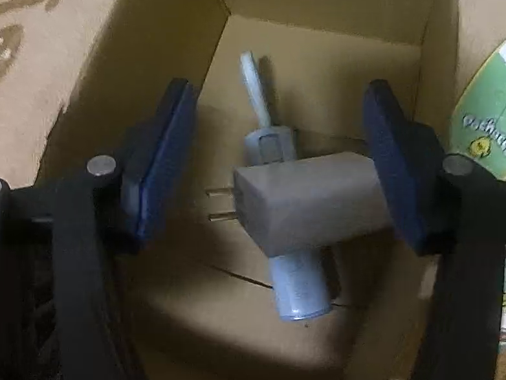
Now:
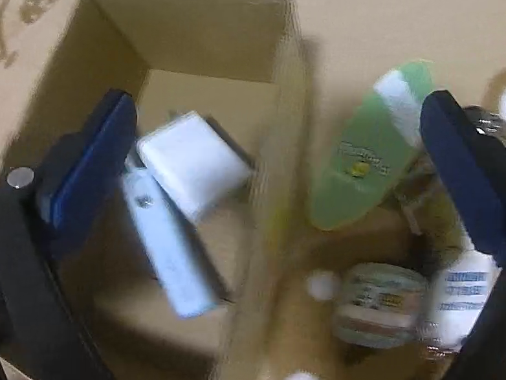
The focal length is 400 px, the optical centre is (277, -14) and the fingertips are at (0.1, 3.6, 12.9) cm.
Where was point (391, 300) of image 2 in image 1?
out of view
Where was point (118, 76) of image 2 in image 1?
[194, 21]
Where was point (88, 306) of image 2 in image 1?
[137, 302]
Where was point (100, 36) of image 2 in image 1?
out of view
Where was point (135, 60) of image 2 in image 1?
[215, 3]
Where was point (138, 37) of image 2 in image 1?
out of view
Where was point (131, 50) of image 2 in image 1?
out of view
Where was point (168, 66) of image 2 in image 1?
[254, 12]
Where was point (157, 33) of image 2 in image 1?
out of view
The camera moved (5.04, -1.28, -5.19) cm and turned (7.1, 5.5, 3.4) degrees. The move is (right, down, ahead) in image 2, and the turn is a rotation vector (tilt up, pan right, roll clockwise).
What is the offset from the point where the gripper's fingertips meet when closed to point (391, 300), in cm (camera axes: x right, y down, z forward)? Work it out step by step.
In image 1: out of view, so can't triangulate
Depth ≈ 17.2 cm
Right of the camera ≈ 6.6 cm
Down from the camera ≈ 18.3 cm
From the fingertips = (right, down, depth) - fingertips = (6.6, 18.3, 17.2) - (0.1, 3.6, 12.9) = (6.5, 14.7, 4.3) cm
Between the fingers? no
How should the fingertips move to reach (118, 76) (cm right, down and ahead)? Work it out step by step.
In image 1: (194, 21)
Lens distortion: too large to triangulate
Depth ≈ 28.6 cm
Right of the camera ≈ -12.2 cm
Down from the camera ≈ 6.9 cm
From the fingertips = (right, down, depth) - fingertips = (-12.2, 6.9, 28.6) - (0.1, 3.6, 12.9) = (-12.3, 3.3, 15.7) cm
Between the fingers? no
